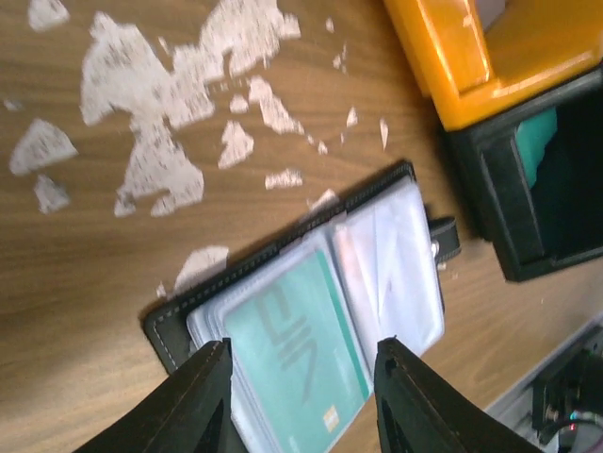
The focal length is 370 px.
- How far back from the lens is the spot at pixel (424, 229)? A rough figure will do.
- About 20 centimetres.
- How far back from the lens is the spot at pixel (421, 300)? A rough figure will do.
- The depth is 20 centimetres.
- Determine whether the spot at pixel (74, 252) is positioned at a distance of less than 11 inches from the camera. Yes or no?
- yes
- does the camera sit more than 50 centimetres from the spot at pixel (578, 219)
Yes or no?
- no
